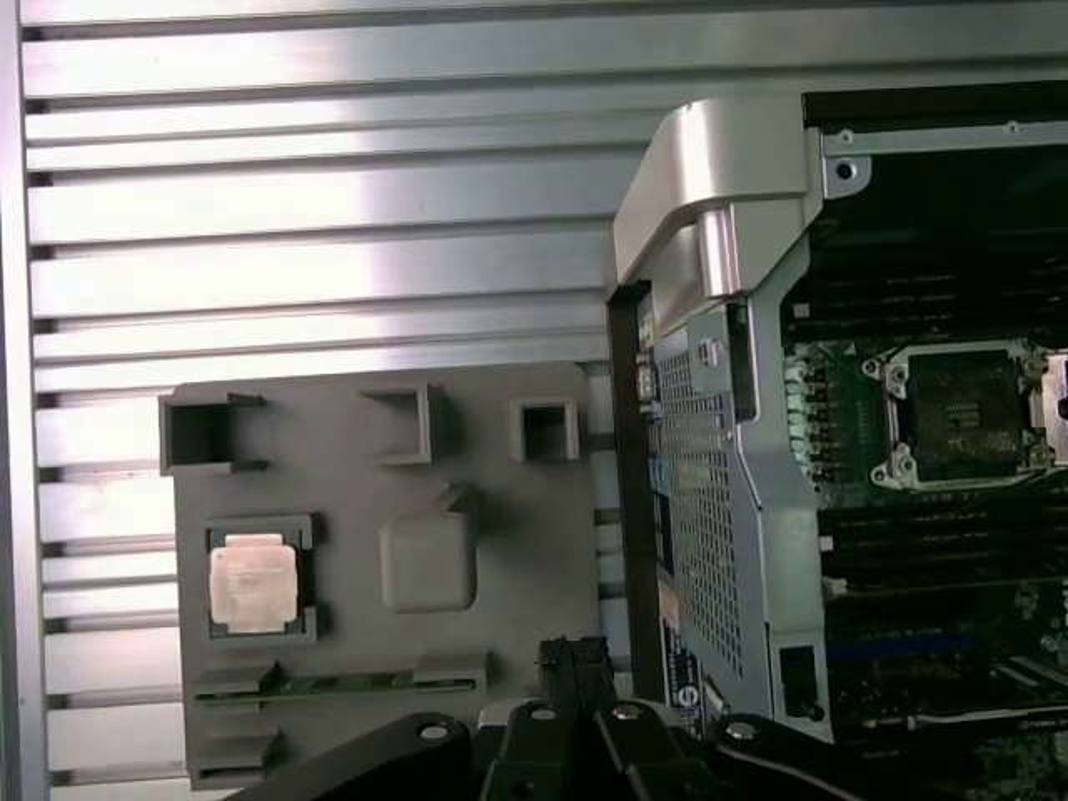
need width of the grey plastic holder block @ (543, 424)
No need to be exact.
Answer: ~32 mm
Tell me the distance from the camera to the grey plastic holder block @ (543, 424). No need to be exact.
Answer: ~337 mm
